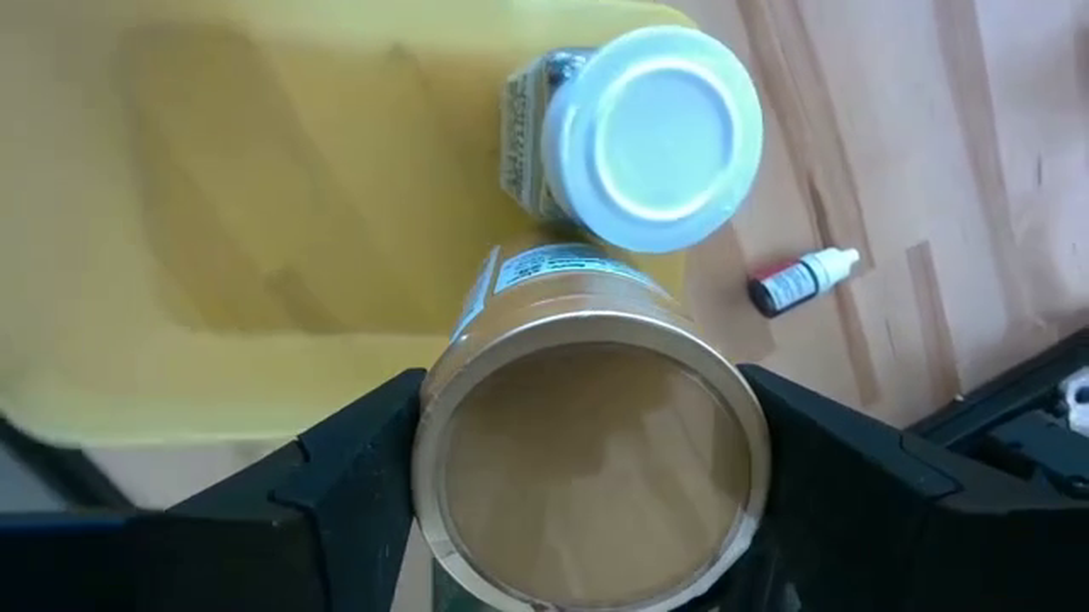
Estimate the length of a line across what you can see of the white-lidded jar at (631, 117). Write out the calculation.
True span ≈ 4.4 cm
Edges: (631, 33), (631, 249)
Span in the image = 249 - 33 = 216 px
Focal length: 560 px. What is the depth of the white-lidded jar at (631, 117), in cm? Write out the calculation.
Depth = focal length · true span / span in the image = 560 · 4.4 / 216 = 11.4 cm
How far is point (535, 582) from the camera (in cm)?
8.8
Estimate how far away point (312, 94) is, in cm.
19.4
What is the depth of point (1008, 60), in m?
0.239
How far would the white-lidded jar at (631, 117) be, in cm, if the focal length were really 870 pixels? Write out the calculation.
Depth = focal length · true span / span in the image = 870 · 4.4 / 216 = 17.7 cm
